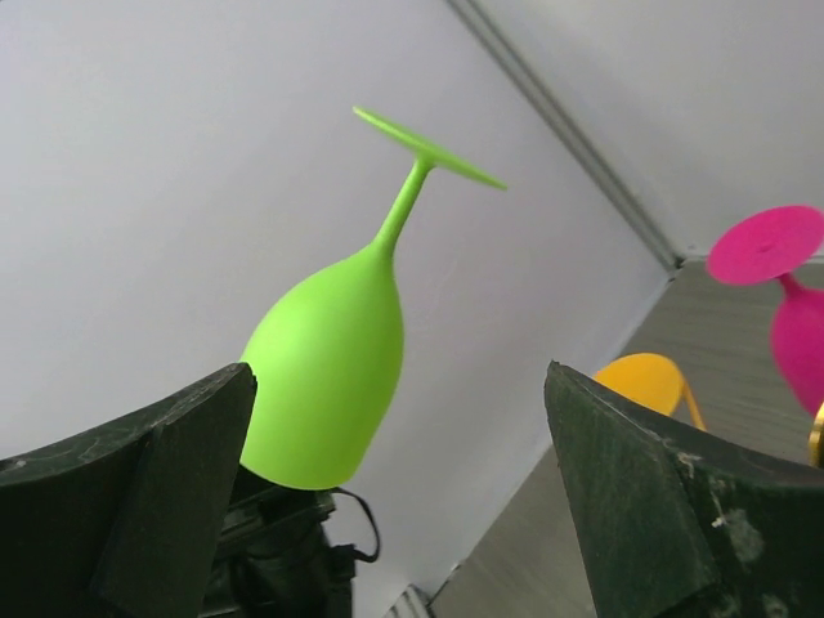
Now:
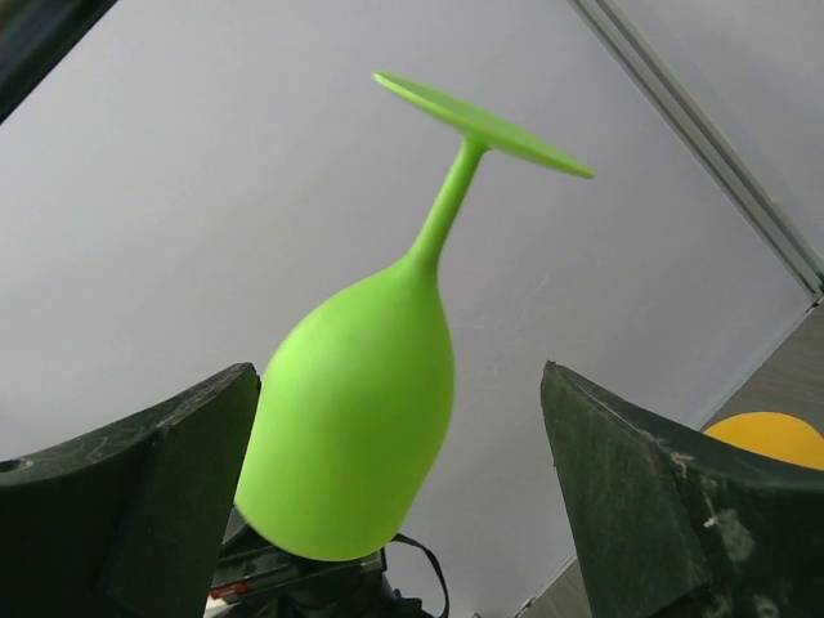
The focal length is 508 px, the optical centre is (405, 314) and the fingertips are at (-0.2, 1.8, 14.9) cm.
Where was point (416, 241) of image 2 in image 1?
[378, 233]
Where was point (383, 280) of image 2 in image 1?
[349, 265]
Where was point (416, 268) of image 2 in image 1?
[378, 256]
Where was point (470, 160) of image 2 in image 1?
[420, 174]
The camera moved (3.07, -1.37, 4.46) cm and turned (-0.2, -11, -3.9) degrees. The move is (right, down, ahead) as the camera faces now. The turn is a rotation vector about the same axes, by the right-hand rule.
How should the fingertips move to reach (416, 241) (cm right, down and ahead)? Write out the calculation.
In image 1: (378, 233)
Lens distortion: small
Corrected for the turn = (378, 233) rotated by (0.2, 11, 3.9) degrees = (482, 232)
Parallax in x = 482 - 416 = 66 px
Pixels from centre = 482 - 405 = 77 px
Depth = (focal length · move right - pixels from centre · move ahead) / parallax = (508 · 3.07 - 77 · 4.46) / 66 = (1559.56 - 343.42) / 66 = 1216.14 / 66 = 18.4 cm
Right of the camera = (x - centre x) · depth / focal length = (416 - 405) · 18.4 / 508 = 0.4 cm
Down from the camera = (y - centre y) · depth / focal length = (241 - 314) · 18.4 / 508 = -2.6 cm
Offset = (right, down, depth) - fingertips = (0.4, -2.6, 18.4) - (-0.2, 1.8, 14.9) = (0.6, -4.4, 3.5) cm
Is that point where the fingertips would close? no
